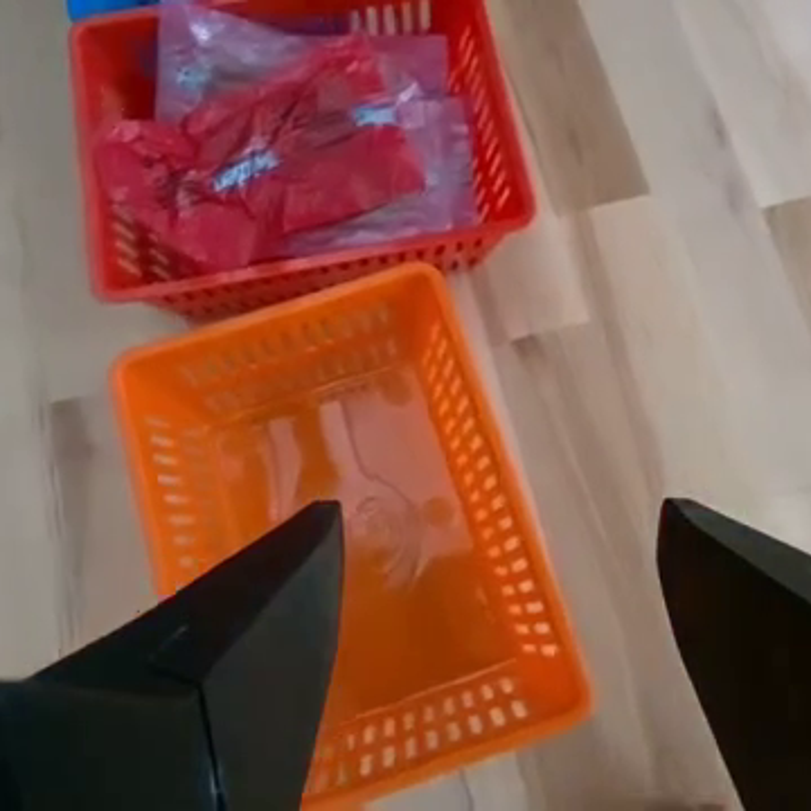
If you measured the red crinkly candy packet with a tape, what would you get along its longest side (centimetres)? Physically, the red crinkly candy packet is about 10.3 centimetres in length.
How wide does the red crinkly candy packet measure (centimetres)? Width-wise, the red crinkly candy packet comes in at 5.8 centimetres.
